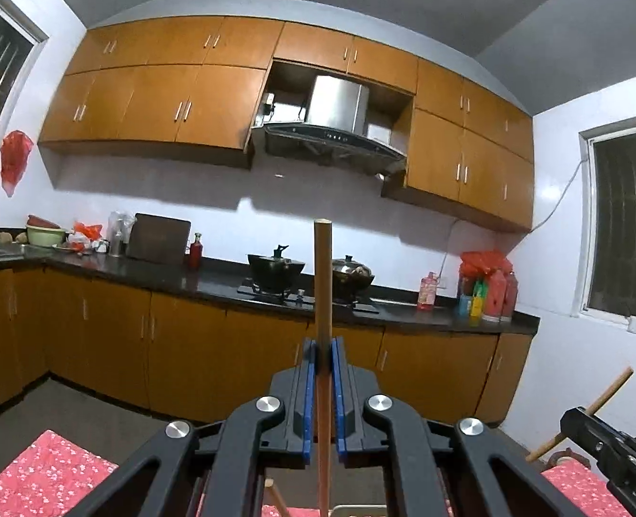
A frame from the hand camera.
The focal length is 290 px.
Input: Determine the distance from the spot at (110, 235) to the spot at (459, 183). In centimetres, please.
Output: 228.8
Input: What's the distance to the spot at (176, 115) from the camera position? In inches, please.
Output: 54.6
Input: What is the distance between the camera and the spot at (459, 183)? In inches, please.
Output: 65.4
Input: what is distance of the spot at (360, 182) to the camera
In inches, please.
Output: 76.7
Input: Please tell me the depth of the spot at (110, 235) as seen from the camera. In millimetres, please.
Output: 1592
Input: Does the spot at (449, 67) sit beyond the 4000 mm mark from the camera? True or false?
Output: False
